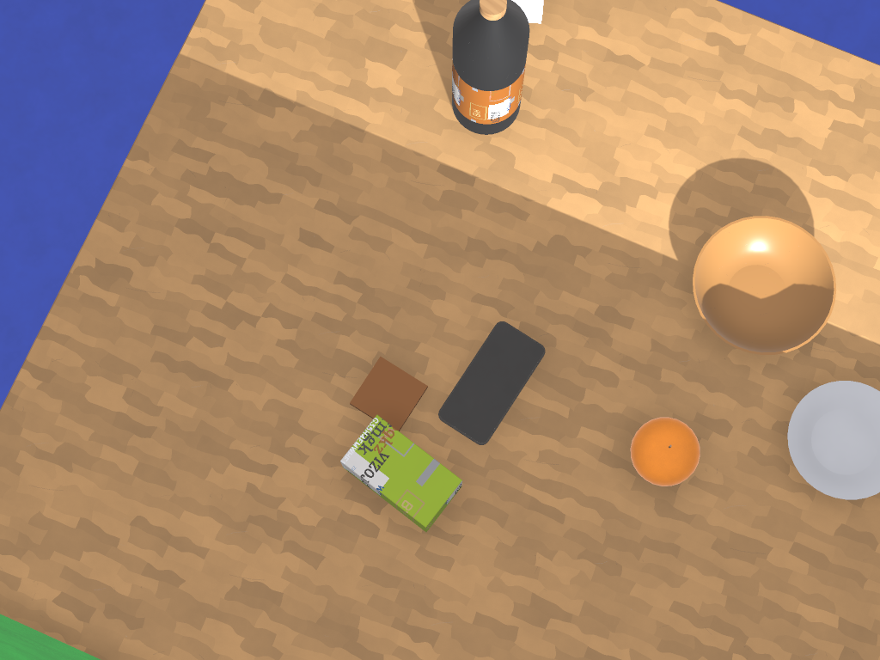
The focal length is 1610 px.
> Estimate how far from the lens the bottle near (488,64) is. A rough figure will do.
approx. 1.8 m
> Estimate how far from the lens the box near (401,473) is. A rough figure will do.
approx. 1.9 m
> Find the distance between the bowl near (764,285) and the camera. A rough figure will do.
approx. 2.0 m
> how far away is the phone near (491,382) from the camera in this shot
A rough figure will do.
approx. 2.0 m
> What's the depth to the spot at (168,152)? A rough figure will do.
approx. 2.1 m
